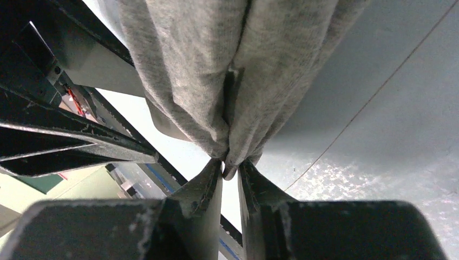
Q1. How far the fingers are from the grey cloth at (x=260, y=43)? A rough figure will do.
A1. 9 centimetres.

